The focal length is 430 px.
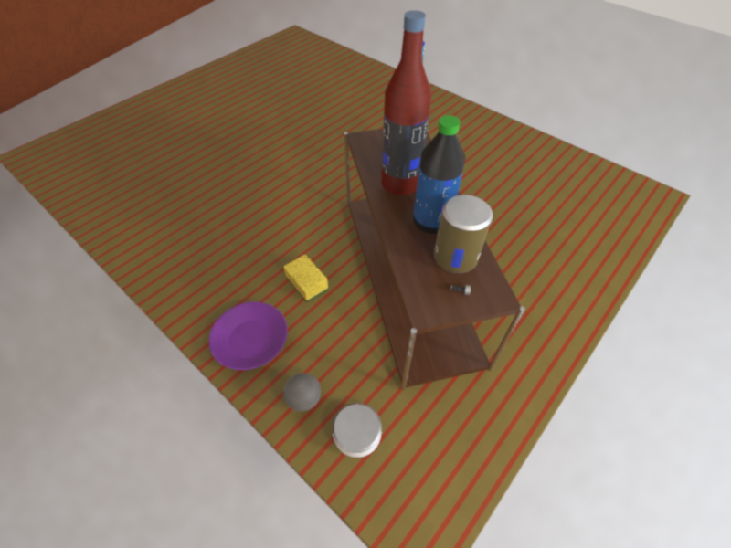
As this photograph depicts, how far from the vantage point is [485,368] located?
32.50 inches

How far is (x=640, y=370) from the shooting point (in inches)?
68.28

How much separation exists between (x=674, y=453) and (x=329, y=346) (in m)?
1.453

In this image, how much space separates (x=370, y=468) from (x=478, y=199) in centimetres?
47.7

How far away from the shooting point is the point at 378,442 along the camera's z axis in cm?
73.7

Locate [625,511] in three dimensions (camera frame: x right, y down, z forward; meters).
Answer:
(0.867, 0.791, 1.427)

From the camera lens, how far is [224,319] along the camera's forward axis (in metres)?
0.878

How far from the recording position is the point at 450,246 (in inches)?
25.80

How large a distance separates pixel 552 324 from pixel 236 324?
0.658 metres

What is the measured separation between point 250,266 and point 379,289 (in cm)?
30.5

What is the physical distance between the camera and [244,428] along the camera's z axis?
5.210 ft

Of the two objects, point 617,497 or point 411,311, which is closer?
point 411,311

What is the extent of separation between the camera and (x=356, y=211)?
1.077 metres

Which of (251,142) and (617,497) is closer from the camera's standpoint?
(251,142)

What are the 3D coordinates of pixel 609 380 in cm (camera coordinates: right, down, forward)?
(97.5, 42.5, 170.8)

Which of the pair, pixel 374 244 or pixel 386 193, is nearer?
pixel 386 193

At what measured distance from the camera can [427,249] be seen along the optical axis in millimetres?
733
